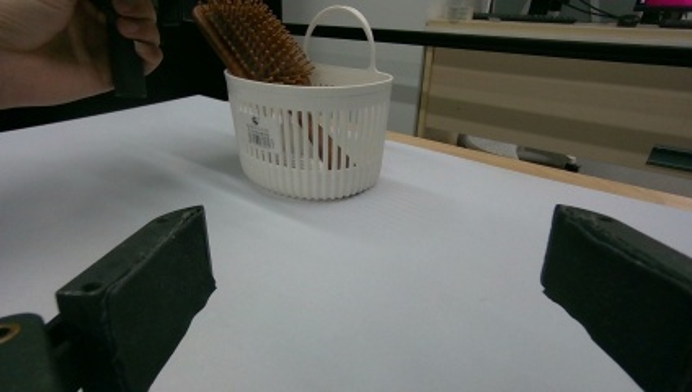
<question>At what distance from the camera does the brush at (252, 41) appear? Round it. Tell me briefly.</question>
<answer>Approximately 33 centimetres.</answer>
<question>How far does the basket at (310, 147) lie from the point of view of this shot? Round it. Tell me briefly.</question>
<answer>29 centimetres.</answer>
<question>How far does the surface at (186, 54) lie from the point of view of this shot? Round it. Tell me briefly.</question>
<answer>107 centimetres, roughly.</answer>
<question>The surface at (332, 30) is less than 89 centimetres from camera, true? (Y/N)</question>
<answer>N</answer>
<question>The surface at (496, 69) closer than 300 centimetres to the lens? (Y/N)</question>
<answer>Y</answer>
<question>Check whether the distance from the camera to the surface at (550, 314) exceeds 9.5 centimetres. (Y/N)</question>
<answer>Y</answer>
